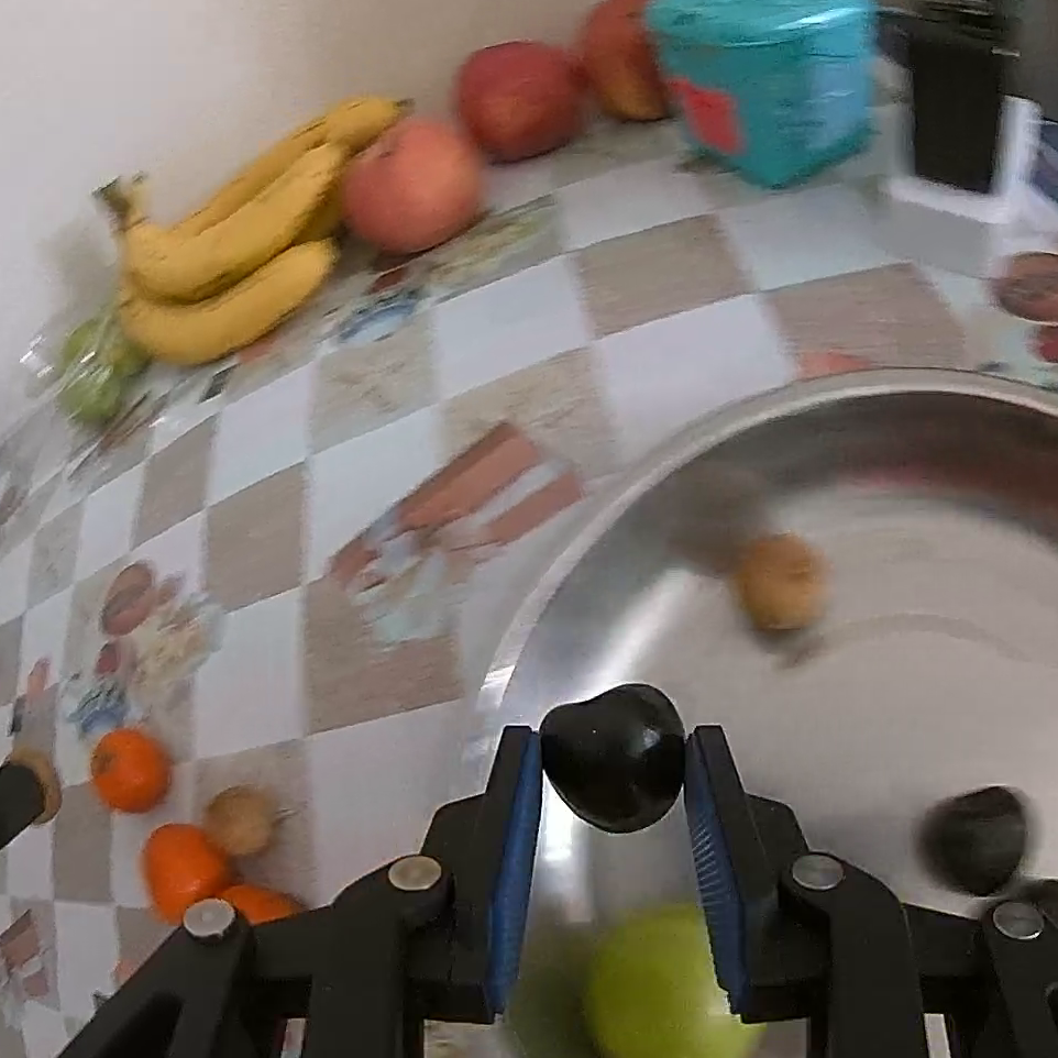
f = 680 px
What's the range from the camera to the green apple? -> Roughly 12.6 cm
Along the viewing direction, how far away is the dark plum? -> Roughly 11.8 cm
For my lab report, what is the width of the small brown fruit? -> Roughly 2.4 cm
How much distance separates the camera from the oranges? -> Roughly 18.0 cm
